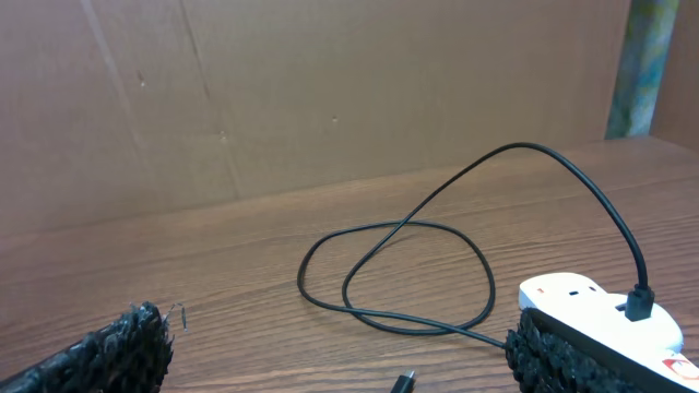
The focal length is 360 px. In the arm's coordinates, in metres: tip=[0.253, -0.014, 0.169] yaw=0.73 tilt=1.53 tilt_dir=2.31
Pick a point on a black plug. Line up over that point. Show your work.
Black plug: at (641, 296)
Spot straight below the gripper: below the image
Offset right in the image ≈ 0.119 m
Offset up in the image ≈ 0.046 m
Image right, in the arm's axes = (cos(yaw), sin(yaw)) = (cos(0.73), sin(0.73)) = (0.745, 0.667)
Image up, in the arm's axes = (-sin(yaw), cos(yaw)) = (-0.667, 0.745)
Move = offset right × image right + offset up × image up = 0.119 × (0.745, 0.667) + 0.046 × (-0.667, 0.745) = (0.058, 0.114) m
Target = tip + move = (0.253, -0.014) + (0.058, 0.114) = (0.311, 0.100) m
Length of the move = √(0.058² + 0.114²) = 0.128 m
Lined up before the move (within 0.02 m)? 0.128 ≥ 0.02, so no
